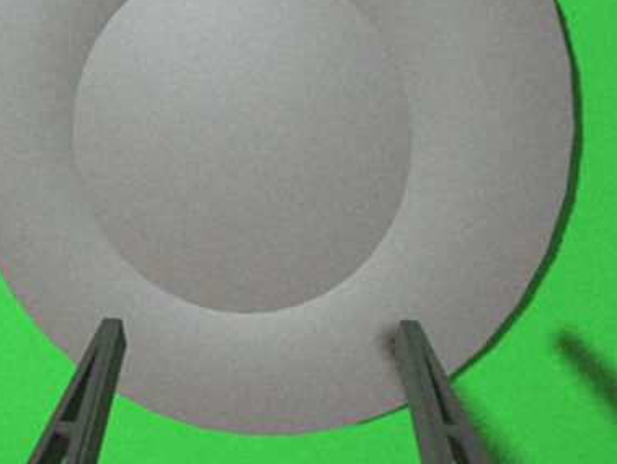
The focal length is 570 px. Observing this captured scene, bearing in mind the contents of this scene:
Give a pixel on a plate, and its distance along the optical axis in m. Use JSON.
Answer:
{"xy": [263, 107], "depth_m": 0.243}

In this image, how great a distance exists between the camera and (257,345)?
0.264 meters

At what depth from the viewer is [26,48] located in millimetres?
248

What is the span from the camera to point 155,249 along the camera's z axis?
10.50 inches

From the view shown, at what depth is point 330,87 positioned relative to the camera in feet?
0.777

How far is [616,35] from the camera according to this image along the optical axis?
22.0 cm

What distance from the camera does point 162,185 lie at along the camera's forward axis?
0.850 ft

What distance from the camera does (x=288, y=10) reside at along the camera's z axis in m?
0.233

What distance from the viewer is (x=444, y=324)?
0.242m
